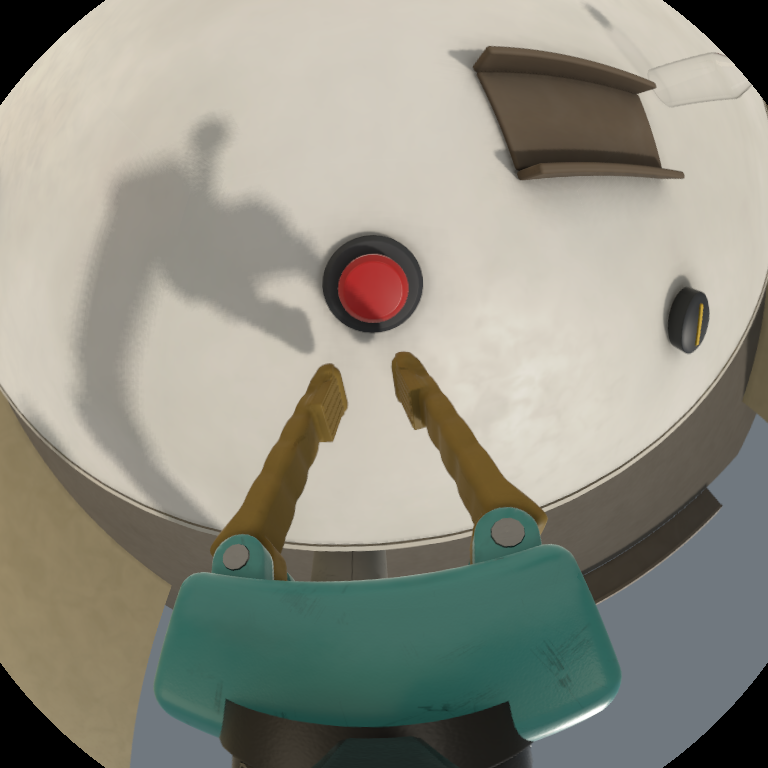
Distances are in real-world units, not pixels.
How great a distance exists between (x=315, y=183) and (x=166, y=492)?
40.4 cm

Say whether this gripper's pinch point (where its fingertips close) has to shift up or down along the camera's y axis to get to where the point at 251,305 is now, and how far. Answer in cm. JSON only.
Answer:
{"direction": "up", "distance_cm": 5.8}

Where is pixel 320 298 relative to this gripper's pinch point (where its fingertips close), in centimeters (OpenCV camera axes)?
(-3.7, -6.1, 2.1)

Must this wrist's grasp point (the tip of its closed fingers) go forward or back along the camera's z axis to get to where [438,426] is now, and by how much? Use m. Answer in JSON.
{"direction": "back", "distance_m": 0.059}

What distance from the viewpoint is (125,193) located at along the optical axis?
133 millimetres

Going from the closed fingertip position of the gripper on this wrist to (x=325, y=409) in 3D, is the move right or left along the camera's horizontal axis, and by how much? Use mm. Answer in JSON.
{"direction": "left", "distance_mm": 20}

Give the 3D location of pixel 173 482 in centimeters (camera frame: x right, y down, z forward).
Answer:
(-27.1, 12.7, 28.3)

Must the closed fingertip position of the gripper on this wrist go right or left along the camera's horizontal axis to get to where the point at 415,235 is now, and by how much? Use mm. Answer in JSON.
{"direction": "right", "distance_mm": 31}

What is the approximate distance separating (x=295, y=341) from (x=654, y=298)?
36.6cm

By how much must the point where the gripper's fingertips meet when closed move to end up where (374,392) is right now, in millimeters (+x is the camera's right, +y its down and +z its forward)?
(2, 8, 59)

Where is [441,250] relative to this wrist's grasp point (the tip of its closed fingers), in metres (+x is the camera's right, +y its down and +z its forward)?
(0.050, -0.094, 0.008)

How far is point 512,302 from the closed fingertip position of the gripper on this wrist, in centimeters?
13.1

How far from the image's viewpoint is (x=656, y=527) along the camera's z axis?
243.0 centimetres

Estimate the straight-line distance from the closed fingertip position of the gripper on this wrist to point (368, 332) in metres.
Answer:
0.044

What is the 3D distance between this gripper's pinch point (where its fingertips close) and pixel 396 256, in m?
0.085

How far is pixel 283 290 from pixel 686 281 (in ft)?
1.453

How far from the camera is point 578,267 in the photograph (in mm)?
190

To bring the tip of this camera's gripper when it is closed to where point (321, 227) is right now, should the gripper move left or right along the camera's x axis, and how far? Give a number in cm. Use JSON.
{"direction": "left", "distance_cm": 3.4}

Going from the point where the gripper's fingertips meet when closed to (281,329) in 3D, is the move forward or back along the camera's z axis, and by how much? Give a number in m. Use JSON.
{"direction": "forward", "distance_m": 0.029}

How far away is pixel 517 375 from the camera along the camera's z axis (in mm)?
236
